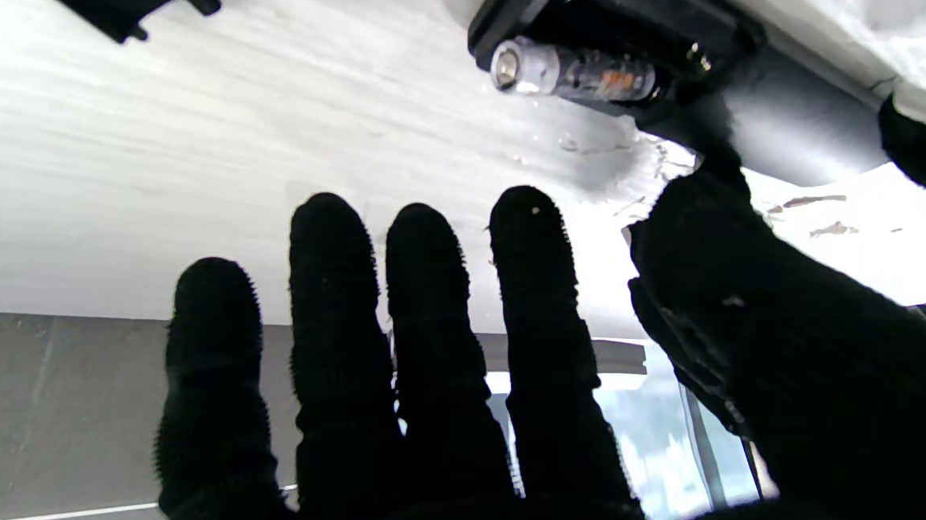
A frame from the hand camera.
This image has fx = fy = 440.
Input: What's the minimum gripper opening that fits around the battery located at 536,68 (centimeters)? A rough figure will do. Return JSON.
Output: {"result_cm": 1}
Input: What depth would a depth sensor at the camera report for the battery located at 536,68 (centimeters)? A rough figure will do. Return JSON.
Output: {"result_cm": 9}
